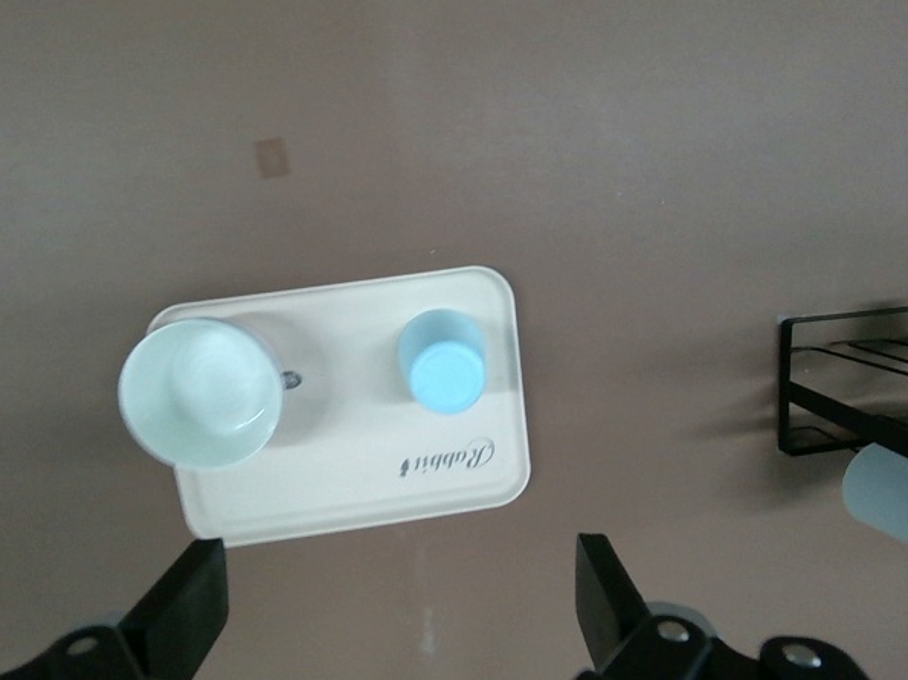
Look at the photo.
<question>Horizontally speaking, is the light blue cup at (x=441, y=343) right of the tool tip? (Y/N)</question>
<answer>Y</answer>
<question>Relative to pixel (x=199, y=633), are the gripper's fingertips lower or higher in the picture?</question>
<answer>higher</answer>
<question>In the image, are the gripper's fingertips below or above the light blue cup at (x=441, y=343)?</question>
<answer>below</answer>
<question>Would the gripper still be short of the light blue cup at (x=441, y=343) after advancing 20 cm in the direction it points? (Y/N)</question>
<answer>Y</answer>
